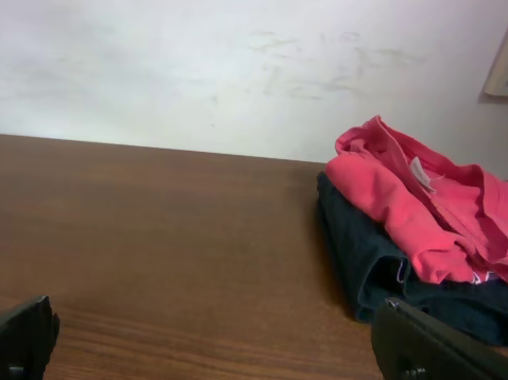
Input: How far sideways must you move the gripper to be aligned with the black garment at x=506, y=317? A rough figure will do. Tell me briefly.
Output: Just about 25 centimetres to the right.
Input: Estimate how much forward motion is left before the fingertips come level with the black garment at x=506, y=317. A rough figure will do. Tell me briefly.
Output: 15 centimetres forward.
